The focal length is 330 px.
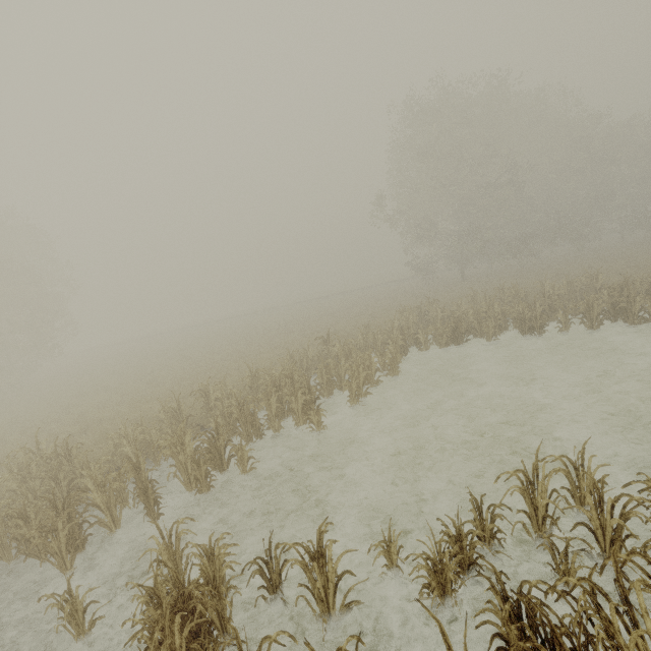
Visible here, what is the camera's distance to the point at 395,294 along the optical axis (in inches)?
1325

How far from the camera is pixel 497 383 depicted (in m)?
11.8

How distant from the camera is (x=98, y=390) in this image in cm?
2142

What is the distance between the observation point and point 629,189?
32.6 metres

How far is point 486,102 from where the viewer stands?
27.5 m

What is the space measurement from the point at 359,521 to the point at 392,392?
6409 millimetres

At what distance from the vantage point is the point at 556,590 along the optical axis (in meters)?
3.41

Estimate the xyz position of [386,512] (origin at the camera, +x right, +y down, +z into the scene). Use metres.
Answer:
(1.32, 4.09, 7.12)

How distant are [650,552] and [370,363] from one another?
854 centimetres

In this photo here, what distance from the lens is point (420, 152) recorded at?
2528cm

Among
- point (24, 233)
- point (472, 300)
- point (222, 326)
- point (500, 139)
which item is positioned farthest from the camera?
point (222, 326)

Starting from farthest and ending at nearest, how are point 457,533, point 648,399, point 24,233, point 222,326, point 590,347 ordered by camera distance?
point 222,326 > point 24,233 > point 590,347 > point 648,399 > point 457,533

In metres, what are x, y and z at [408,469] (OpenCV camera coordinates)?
(2.13, 3.69, 8.34)

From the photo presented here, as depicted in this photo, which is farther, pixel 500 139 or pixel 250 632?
pixel 500 139

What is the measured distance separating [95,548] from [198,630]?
4642mm

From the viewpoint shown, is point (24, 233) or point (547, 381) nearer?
point (547, 381)

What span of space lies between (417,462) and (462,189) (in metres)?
26.1

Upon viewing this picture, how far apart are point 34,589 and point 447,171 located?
30.2 metres

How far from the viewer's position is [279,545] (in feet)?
15.3

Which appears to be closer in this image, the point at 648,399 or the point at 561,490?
the point at 561,490

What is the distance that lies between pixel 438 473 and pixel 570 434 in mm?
3547
